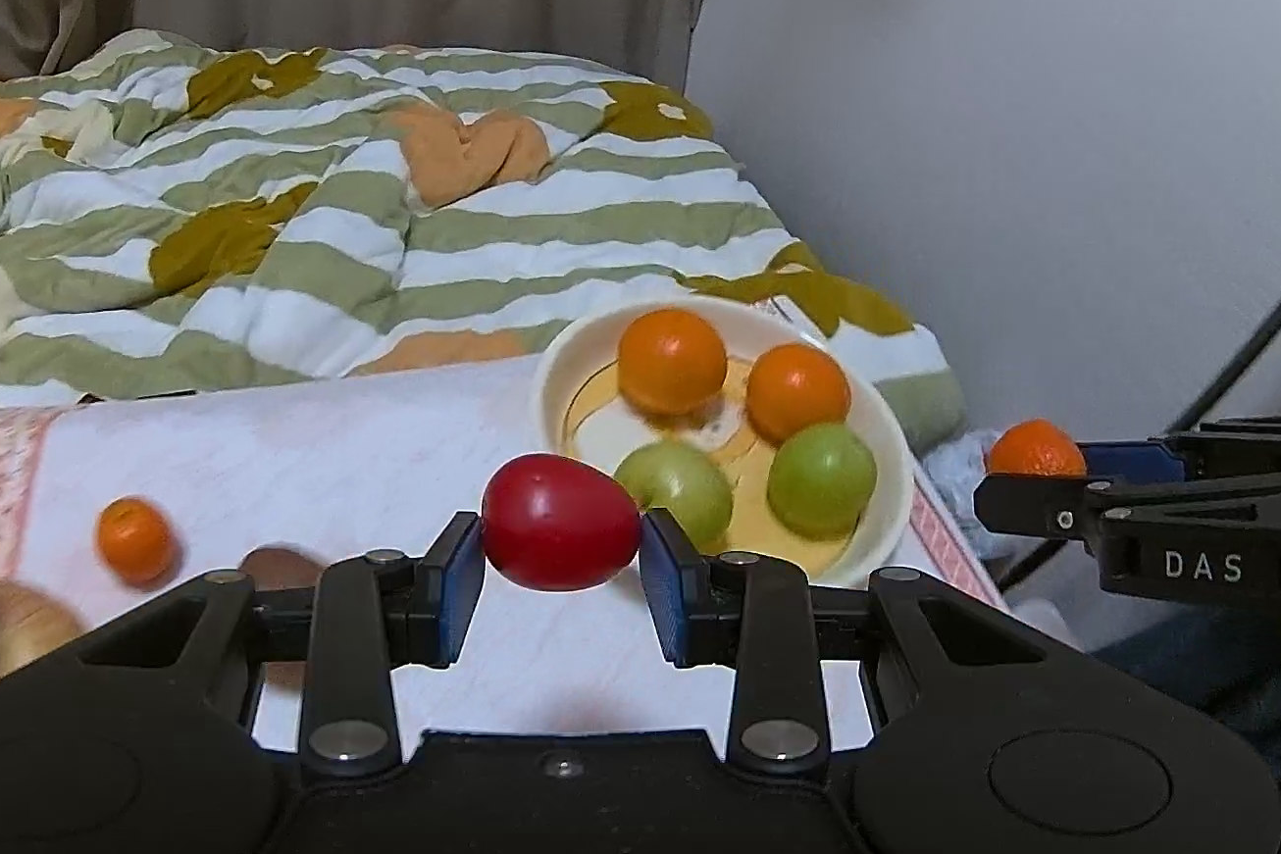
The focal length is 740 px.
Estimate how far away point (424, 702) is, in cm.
26.2
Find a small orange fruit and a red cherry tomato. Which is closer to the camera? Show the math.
Small orange fruit: pixel (672, 359), depth: about 36.7 cm
Red cherry tomato: pixel (563, 527), depth: about 13.9 cm
Compare the depths: 13.9 < 36.7
Closer: red cherry tomato
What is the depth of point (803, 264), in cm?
73.0
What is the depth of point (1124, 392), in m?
0.612
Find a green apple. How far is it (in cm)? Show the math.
Location: (661, 475)
Edge pixels: (632, 453), (729, 519)
Apparent size = sqrt((729 - 632)^2 + (519 - 453)^2) = 117 px
Actual size: about 5.1 cm
Depth = focal length * actual size / apparent size = 740 * 5.1 / 117 = 32.3 cm
